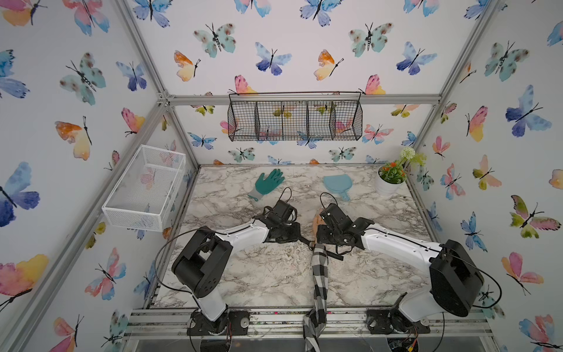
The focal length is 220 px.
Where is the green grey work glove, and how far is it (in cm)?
(263, 186), 113.5 cm
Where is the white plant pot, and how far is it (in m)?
(391, 181), 1.031 m
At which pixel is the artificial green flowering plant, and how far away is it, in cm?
(389, 172), 97.4 cm
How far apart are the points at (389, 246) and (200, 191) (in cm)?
93.3
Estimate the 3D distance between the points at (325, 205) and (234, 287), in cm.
53.2
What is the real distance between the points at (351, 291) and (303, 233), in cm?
29.1
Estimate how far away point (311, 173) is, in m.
1.208
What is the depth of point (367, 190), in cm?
112.9
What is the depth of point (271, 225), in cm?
67.2
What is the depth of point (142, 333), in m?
0.742
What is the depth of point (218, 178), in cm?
118.1
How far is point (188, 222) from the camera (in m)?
1.010
